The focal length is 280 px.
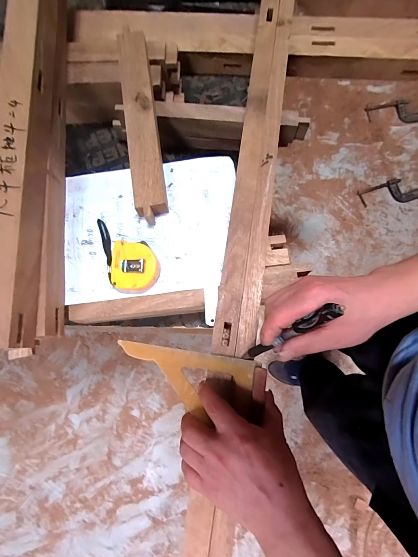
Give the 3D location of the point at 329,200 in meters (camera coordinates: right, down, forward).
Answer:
(0.546, -0.346, 1.294)

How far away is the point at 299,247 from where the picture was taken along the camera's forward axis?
1251mm

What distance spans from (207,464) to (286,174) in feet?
4.277

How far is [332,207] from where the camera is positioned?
1.287 metres

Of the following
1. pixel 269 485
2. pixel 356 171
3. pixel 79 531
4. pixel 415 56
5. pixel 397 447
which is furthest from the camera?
pixel 356 171

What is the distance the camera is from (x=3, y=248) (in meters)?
0.339

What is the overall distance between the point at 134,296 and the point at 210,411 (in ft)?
0.661

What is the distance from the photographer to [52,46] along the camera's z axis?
0.453 metres

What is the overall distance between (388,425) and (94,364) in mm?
1123

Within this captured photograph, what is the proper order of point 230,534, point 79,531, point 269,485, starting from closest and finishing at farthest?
point 269,485 < point 230,534 < point 79,531

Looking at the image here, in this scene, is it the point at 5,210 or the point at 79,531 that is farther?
the point at 79,531

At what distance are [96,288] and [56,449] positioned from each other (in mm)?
1049

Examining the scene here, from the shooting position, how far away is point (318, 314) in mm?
253

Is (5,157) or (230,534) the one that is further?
(5,157)

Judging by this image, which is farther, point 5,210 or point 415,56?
point 415,56

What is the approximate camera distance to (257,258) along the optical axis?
0.381 meters

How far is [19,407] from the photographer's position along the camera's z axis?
3.765ft

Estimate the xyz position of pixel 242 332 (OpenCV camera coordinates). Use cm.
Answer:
(4.1, 6.9, 35.1)

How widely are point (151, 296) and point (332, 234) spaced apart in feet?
3.541

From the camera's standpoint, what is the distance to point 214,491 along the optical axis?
0.266 m

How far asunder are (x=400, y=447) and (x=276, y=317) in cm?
24.2

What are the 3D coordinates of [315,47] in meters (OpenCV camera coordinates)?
(0.201, -0.434, 0.554)

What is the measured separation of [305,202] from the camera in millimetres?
1310
